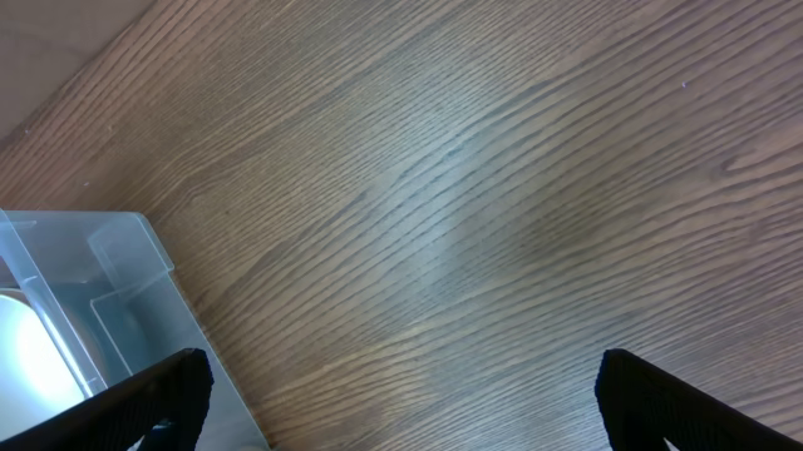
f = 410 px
[request] What forward distance along the approach axis separates the fingertips from the container at (88, 264)? Reply in plain English.
[reply] Counting only the direction the gripper points, the container at (88, 264) is ahead of the jaw tips by 24.1 centimetres.
[request] how far sideways is the container at (88, 264) from the tool tip
Reply in plain English.
[reply] The arm's lateral step to align the jaws with the container at (88, 264) is 28.0 centimetres left.
